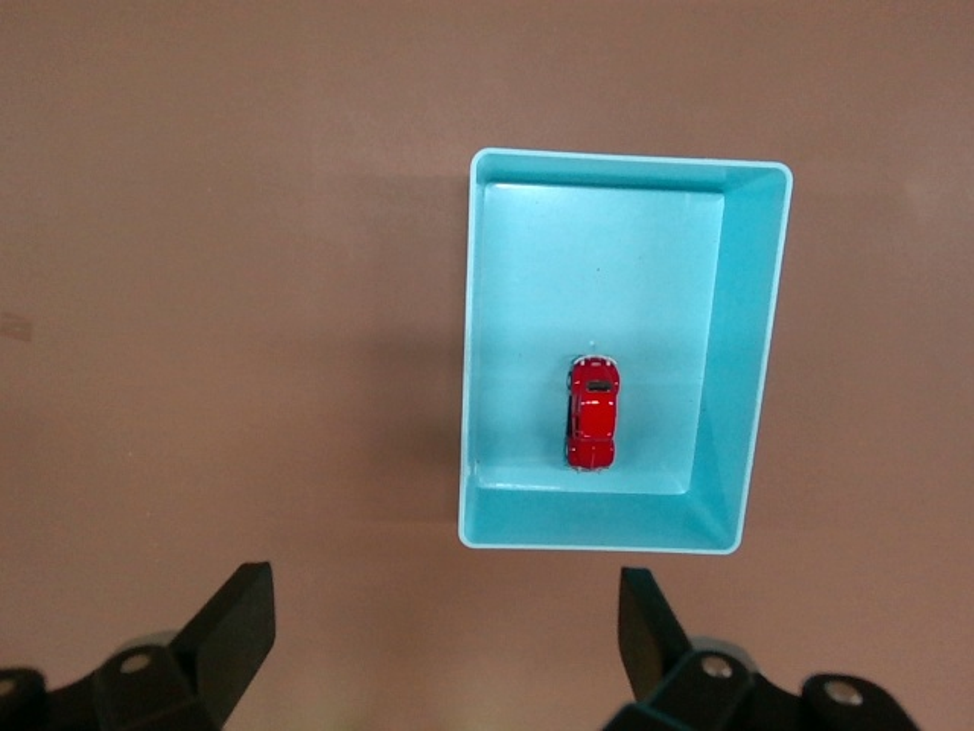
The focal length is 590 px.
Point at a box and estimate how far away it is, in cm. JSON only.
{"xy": [744, 351], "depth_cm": 49.0}
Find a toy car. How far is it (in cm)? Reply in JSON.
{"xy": [594, 411], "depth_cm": 50.5}
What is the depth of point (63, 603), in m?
0.60
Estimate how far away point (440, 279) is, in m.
0.54
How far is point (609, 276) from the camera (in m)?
0.55
